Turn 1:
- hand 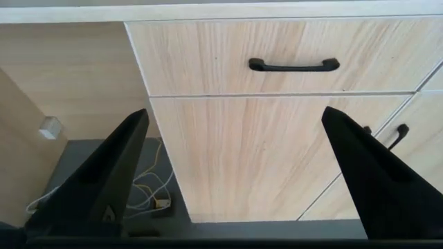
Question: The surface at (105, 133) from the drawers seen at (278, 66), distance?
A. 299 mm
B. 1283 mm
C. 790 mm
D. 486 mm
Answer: B

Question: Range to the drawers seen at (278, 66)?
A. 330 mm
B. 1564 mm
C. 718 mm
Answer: A

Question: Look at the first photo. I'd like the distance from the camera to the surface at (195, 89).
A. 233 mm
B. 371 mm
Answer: B

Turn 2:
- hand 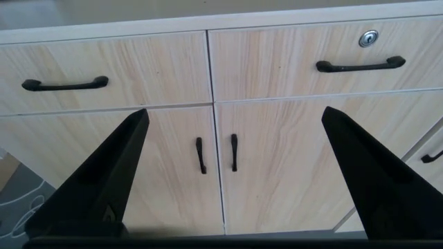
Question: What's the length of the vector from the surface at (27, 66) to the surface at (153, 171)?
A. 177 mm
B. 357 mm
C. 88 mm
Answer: B

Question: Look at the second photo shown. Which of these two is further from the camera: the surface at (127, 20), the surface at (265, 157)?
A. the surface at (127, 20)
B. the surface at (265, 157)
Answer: B

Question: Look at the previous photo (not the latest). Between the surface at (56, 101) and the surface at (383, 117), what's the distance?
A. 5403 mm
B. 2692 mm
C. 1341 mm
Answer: C

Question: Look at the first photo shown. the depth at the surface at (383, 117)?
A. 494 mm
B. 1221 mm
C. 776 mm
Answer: A

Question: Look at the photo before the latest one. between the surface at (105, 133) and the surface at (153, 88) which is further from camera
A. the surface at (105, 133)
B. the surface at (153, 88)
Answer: A

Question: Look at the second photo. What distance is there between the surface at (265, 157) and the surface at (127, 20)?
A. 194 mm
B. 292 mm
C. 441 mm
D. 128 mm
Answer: C

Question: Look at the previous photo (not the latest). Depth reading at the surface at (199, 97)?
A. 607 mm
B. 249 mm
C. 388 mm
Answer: C

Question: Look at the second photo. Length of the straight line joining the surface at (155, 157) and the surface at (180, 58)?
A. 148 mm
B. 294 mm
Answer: B

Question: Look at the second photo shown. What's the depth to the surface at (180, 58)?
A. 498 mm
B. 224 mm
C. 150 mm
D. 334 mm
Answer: D

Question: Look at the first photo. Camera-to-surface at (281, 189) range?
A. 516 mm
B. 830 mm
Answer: B

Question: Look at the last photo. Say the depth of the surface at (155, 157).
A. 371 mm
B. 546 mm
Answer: B

